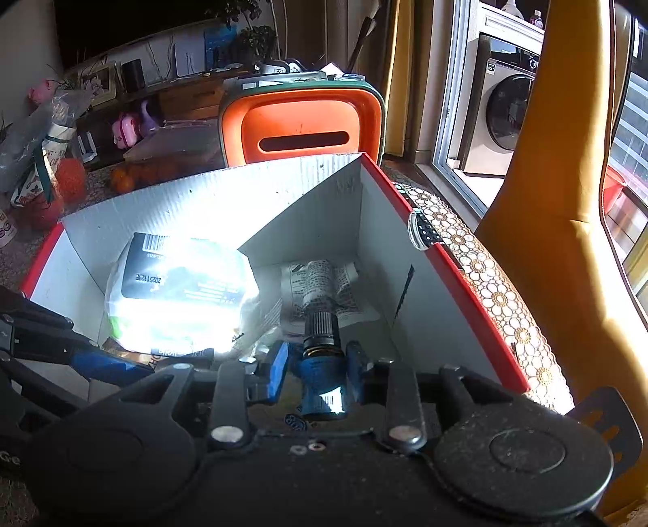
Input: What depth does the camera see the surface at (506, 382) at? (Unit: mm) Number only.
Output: 103
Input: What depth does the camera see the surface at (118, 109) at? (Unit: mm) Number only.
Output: 1301
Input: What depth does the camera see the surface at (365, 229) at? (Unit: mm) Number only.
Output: 259
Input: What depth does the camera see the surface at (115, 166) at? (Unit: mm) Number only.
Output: 509
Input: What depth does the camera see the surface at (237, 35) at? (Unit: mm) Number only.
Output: 1291
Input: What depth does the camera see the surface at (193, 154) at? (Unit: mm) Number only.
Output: 420
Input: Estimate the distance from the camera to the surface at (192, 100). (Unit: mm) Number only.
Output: 1305
